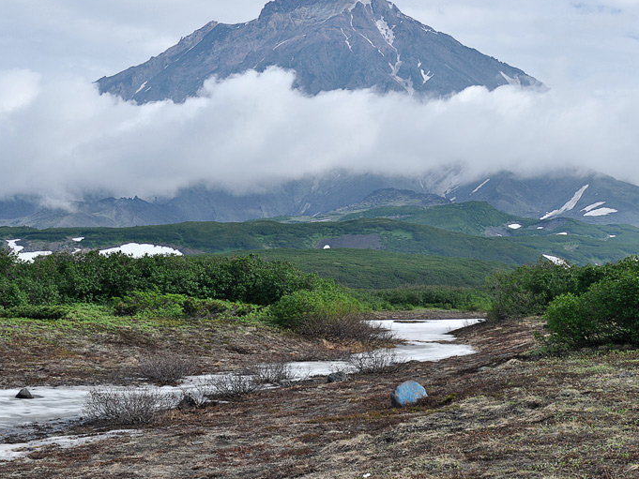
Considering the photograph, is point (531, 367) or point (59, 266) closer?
point (531, 367)

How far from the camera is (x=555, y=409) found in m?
14.7

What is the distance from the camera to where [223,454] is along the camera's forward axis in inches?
539

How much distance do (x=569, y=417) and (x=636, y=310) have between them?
10885 millimetres

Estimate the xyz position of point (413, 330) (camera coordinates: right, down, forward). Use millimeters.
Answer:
(7224, 7136, 59735)

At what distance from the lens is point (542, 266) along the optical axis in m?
58.0

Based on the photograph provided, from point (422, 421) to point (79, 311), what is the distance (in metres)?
27.8

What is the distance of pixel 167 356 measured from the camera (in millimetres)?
28183

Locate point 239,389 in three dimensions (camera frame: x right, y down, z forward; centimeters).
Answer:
(-245, 459, 2282)

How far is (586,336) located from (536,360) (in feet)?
8.94

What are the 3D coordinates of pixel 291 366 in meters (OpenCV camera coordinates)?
(-1.18, 5.19, 30.55)

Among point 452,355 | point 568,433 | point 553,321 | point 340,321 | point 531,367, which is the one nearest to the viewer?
point 568,433

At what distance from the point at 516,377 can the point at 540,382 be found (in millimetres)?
1491

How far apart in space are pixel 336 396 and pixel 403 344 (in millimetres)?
22722

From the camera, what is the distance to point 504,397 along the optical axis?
16.7 m

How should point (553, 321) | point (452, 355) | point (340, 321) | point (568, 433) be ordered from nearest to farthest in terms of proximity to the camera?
point (568, 433), point (553, 321), point (452, 355), point (340, 321)

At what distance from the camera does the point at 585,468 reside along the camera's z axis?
1044cm

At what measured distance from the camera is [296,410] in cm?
1914

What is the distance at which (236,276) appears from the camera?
51484 millimetres

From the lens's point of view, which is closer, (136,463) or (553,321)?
(136,463)

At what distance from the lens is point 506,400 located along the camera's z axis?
643 inches

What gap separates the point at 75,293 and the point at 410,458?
38612 mm

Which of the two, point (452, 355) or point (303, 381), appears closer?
point (303, 381)
